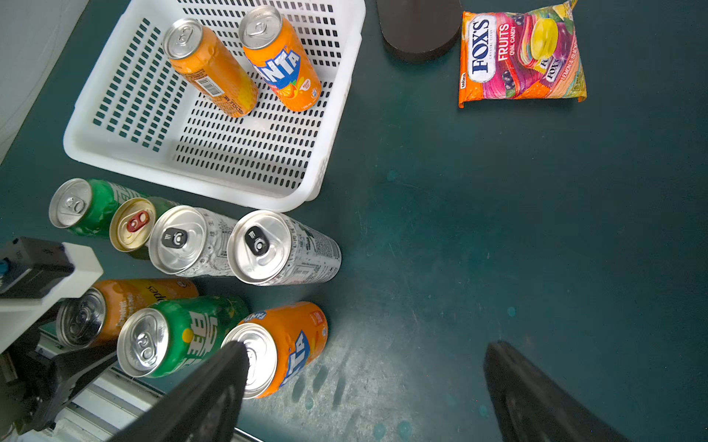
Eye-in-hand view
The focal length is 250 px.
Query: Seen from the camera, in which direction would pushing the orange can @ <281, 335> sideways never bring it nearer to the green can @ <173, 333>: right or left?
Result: right
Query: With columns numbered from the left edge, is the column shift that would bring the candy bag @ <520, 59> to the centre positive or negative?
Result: negative
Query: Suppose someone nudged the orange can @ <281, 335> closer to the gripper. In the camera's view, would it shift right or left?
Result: right
